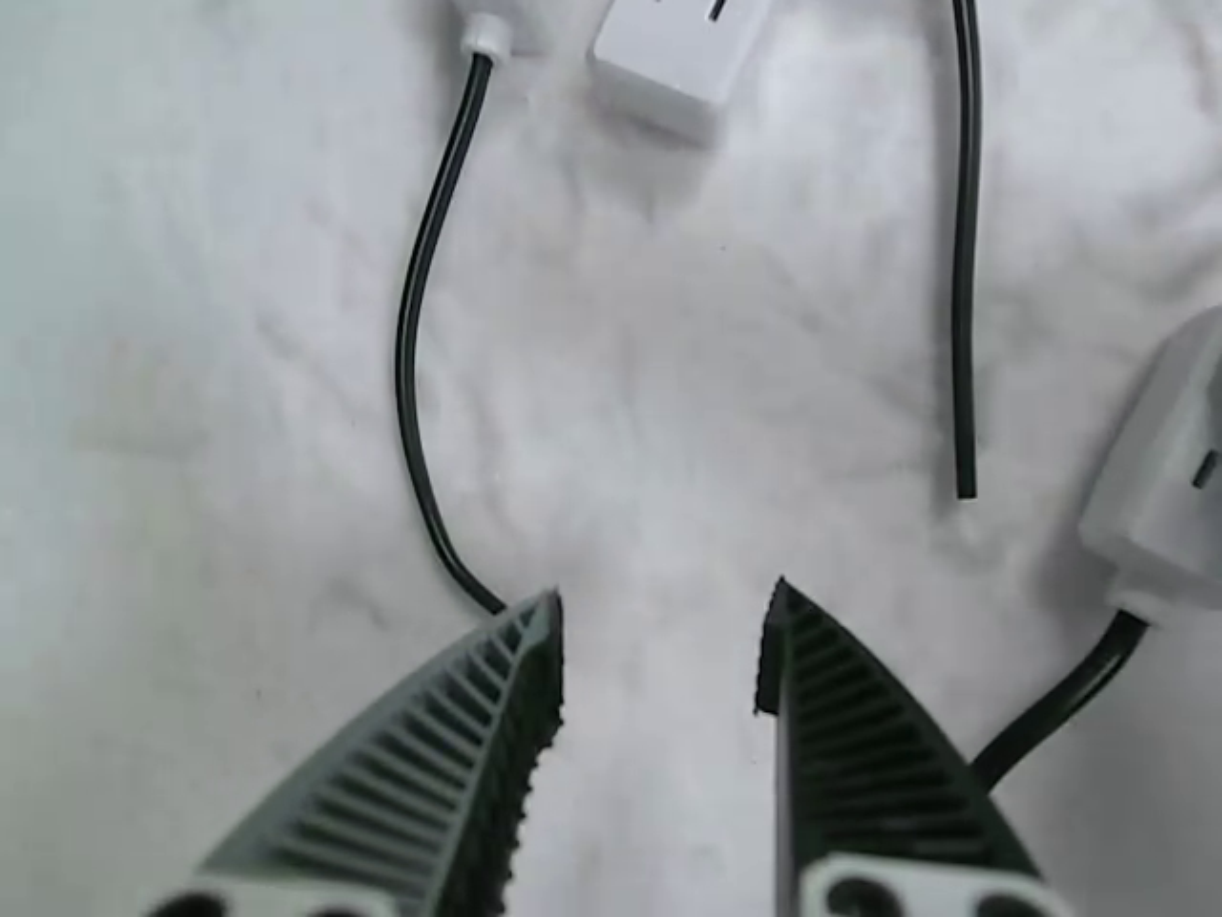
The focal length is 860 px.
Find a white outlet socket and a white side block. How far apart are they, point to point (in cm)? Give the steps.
White outlet socket: pixel (669, 50), depth ≈ 16.3 cm
White side block: pixel (1163, 476), depth ≈ 14.3 cm
Gap in the image plane ≈ 11.3 cm
Depth gap = 16.3 − 14.3 = 2.0 cm
Total distance = √(gap in the image plane² + depth gap²) = √(11.3² + 2.0²) = 11.5 cm
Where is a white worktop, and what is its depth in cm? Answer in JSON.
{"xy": [231, 384], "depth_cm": 19.6}
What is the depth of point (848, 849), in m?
0.077
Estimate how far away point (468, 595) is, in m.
0.178
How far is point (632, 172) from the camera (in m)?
0.184
